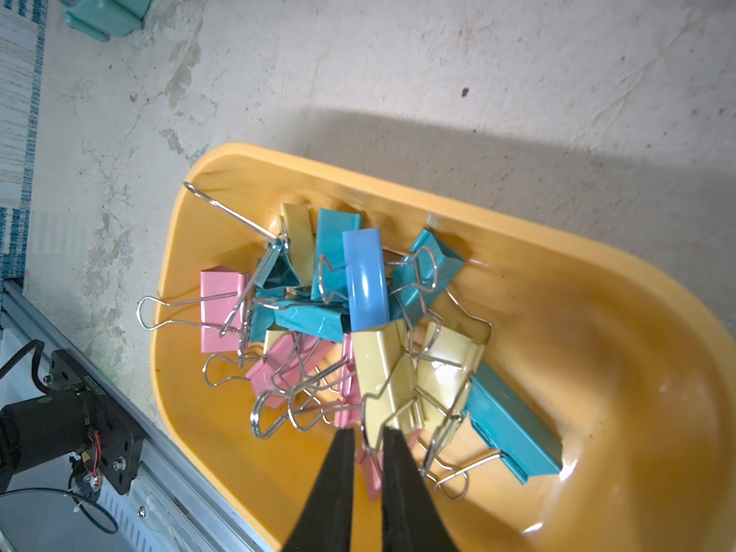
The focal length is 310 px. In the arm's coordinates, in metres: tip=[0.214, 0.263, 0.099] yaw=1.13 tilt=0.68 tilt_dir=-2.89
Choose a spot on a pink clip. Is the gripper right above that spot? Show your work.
Pink clip: at (221, 282)
Going straight down, the gripper lands at: (431, 387)
Error right in the image ≈ -0.125 m
Error up in the image ≈ 0.048 m
Image right, in the arm's axes = (cos(yaw), sin(yaw)) = (cos(1.13), sin(1.13)) = (0.427, 0.904)
Image up, in the arm's axes = (-sin(yaw), cos(yaw)) = (-0.904, 0.427)
Move = error right * image right + error up * image up = -0.125 * (0.427, 0.904) + 0.048 * (-0.904, 0.427) = (-0.097, -0.093) m
Target = tip + move = (0.214, 0.263) + (-0.097, -0.093) = (0.117, 0.170) m
Length of the move = sqrt((-0.097)^2 + (-0.093)^2) = 0.134 m
Lined up (within 0.02 m)? 0.134 >= 0.02, so no
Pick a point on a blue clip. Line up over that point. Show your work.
Blue clip: at (512, 430)
Going straight down, the gripper lands at: (431, 387)
Error right in the image ≈ 0.037 m
Error up in the image ≈ -0.012 m
Image right, in the arm's axes = (cos(yaw), sin(yaw)) = (cos(1.13), sin(1.13)) = (0.427, 0.904)
Image up, in the arm's axes = (-sin(yaw), cos(yaw)) = (-0.904, 0.427)
Move = error right * image right + error up * image up = 0.037 * (0.427, 0.904) + (-0.012) * (-0.904, 0.427) = (0.027, 0.028) m
Target = tip + move = (0.214, 0.263) + (0.027, 0.028) = (0.241, 0.291) m
Length of the move = sqrt(0.027^2 + 0.028^2) = 0.039 m
Already lined up (within 0.02 m)? 0.039 >= 0.02, so no
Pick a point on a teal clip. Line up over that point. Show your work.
Teal clip: at (334, 221)
Going straight down, the gripper lands at: (431, 387)
Error right in the image ≈ -0.055 m
Error up in the image ≈ 0.081 m
Image right, in the arm's axes = (cos(yaw), sin(yaw)) = (cos(1.13), sin(1.13)) = (0.427, 0.904)
Image up, in the arm's axes = (-sin(yaw), cos(yaw)) = (-0.904, 0.427)
Move = error right * image right + error up * image up = -0.055 * (0.427, 0.904) + 0.081 * (-0.904, 0.427) = (-0.097, -0.015) m
Target = tip + move = (0.214, 0.263) + (-0.097, -0.015) = (0.117, 0.248) m
Length of the move = sqrt((-0.097)^2 + (-0.015)^2) = 0.098 m
Already lined up (within 0.02 m)? 0.098 >= 0.02, so no
